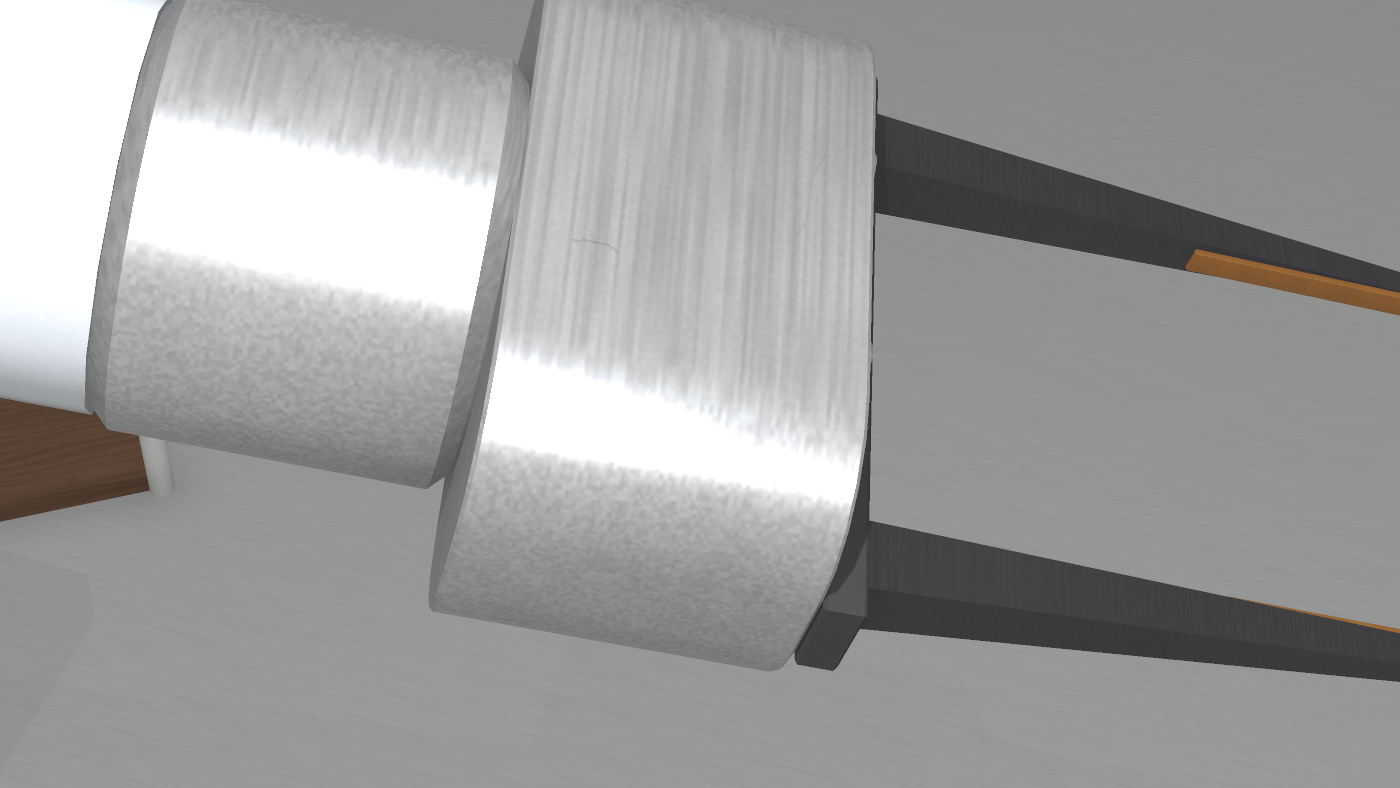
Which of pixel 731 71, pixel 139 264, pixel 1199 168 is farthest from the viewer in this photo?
pixel 1199 168

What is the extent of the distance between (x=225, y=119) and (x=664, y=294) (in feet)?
0.195

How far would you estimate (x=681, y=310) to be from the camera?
11.76 inches

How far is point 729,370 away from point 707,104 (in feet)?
0.148

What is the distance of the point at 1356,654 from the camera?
0.323 metres

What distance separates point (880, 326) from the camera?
1835 mm

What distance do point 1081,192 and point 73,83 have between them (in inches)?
6.02

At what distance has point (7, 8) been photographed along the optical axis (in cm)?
29.8

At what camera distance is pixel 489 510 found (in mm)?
291

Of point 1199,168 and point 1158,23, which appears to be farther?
point 1158,23

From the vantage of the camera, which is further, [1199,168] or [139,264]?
[1199,168]

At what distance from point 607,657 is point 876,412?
307 millimetres

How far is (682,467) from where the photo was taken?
29.1 cm

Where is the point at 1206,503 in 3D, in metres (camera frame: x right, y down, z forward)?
(0.371, 0.080, 1.719)

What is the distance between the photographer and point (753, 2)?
2.117 metres

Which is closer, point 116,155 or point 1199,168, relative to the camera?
point 116,155

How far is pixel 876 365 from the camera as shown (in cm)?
180.5

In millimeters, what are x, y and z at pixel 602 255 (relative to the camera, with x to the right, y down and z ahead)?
(-13, -18, 301)

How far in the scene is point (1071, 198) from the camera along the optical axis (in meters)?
0.360

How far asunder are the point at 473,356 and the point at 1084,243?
0.360 feet

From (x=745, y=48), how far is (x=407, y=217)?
0.198ft

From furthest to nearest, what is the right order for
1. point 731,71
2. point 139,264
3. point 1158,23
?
1. point 1158,23
2. point 731,71
3. point 139,264

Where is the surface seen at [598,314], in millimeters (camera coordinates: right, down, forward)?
(-13, -10, 295)
